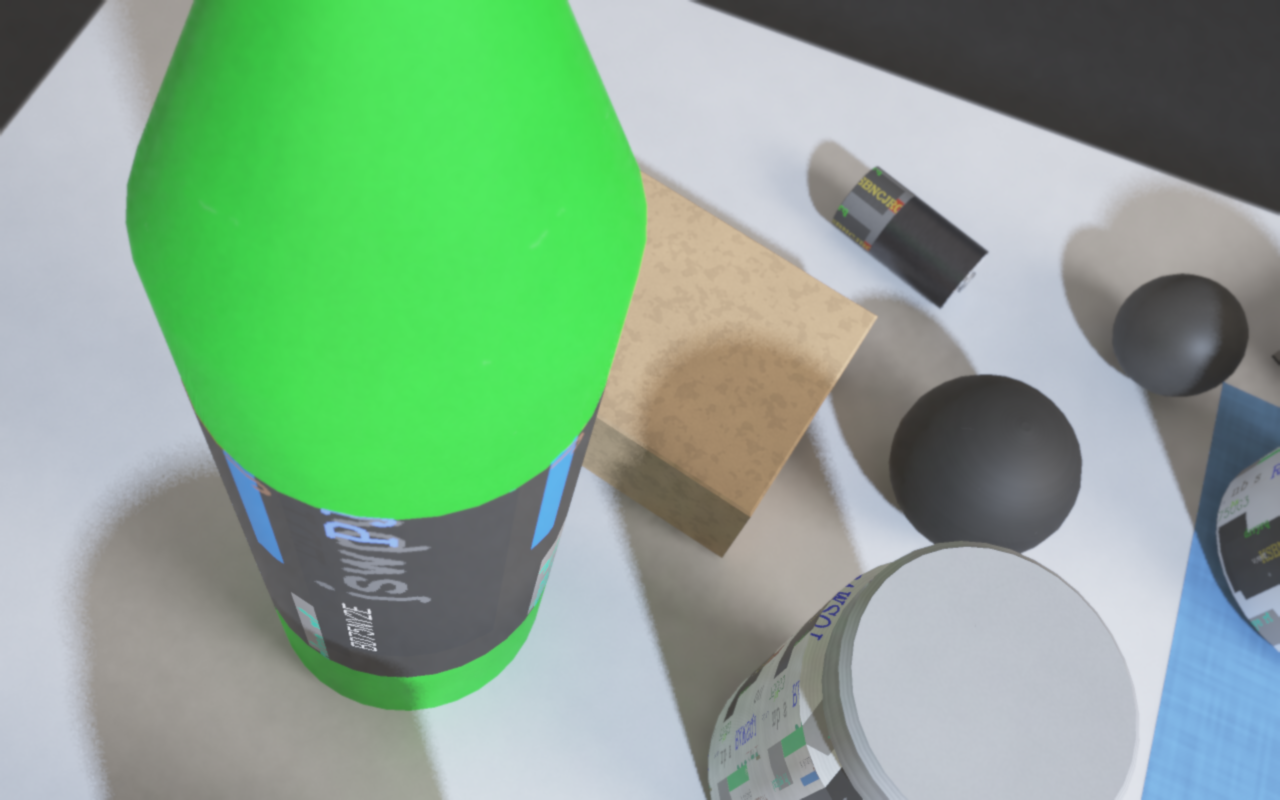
For the battery at pixel (909, 237) and the ball at pixel (986, 463), whose distance to the camera is larger?
(a) the ball
(b) the battery
(b) the battery
Measure the battery at pixel (909, 237) to the ball at pixel (986, 463), straight line.
(a) 10.2 centimeters
(b) 5.7 centimeters
(c) 18.3 centimeters
(a) 10.2 centimeters
Estimate the distance that separates point (145, 331) and point (724, 33).
(a) 40.6 centimeters
(b) 24.6 centimeters
(b) 24.6 centimeters
Is point (682, 143) nearer to the camera than point (145, 331), or the other way round?
(a) point (682, 143)
(b) point (145, 331)
(b) point (145, 331)
Could you figure out which of point (490, 309) and point (1212, 306) is farther away?
(a) point (490, 309)
(b) point (1212, 306)
(b) point (1212, 306)
Which is the far one, point (724, 33) or point (51, 332)?
(a) point (724, 33)
(b) point (51, 332)
(a) point (724, 33)
